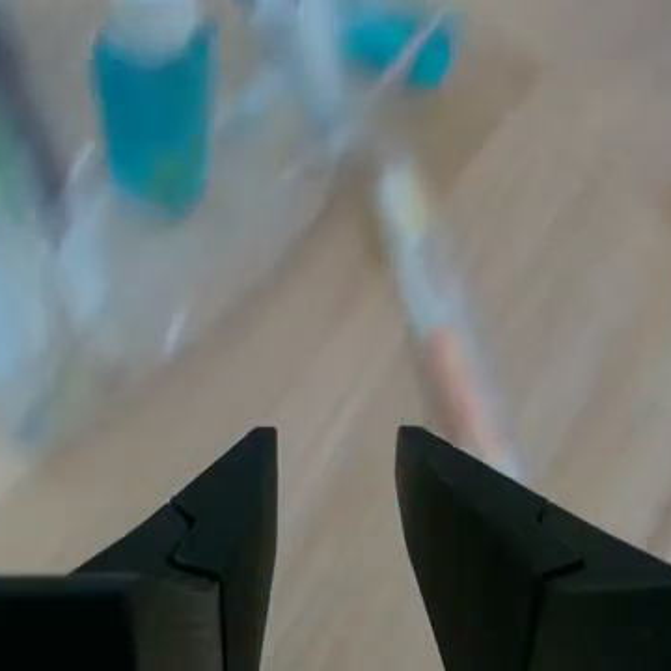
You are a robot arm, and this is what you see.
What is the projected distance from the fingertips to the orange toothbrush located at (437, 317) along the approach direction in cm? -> Close to 11.8 cm.
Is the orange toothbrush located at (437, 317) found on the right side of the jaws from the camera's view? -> Yes
